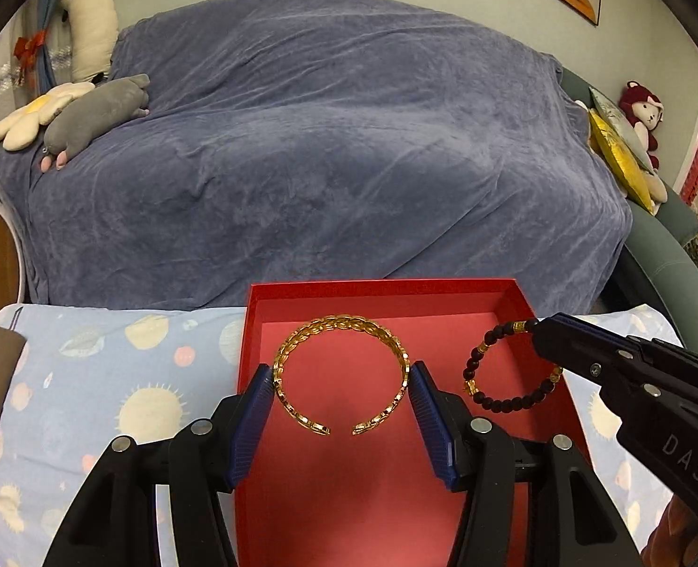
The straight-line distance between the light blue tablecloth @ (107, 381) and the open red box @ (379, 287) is 0.258 m.
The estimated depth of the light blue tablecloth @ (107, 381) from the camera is 0.180 m.
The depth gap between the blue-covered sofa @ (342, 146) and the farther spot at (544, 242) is 0.114 m.
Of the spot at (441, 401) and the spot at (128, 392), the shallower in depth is the spot at (441, 401).
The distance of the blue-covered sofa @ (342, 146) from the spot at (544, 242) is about 0.604 m.
